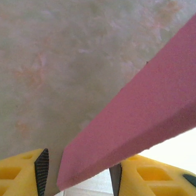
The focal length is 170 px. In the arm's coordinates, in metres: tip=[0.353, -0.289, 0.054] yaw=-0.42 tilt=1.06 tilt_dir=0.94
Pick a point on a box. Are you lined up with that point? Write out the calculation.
Box: pixel (152, 103)
Where the gripper would land if lowered straight down: (78, 146)
Offset right in the image ≈ 0.008 m
Offset up in the image ≈ 0.006 m
Image right, in the arm's axes = (cos(yaw), sin(yaw)) = (cos(-0.42), sin(-0.42)) = (0.913, -0.408)
Image up, in the arm's axes = (-sin(yaw), cos(yaw)) = (0.408, 0.913)
Move = offset right × image right + offset up × image up = 0.008 × (0.913, -0.408) + 0.006 × (0.408, 0.913) = (0.010, 0.002) m
Target = tip + move = (0.353, -0.289) + (0.010, 0.002) = (0.363, -0.287) m
Length of the move = √(0.010² + 0.002²) = 0.010 m
Lined up (within 0.02 m)? 0.010 < 0.02, so yes
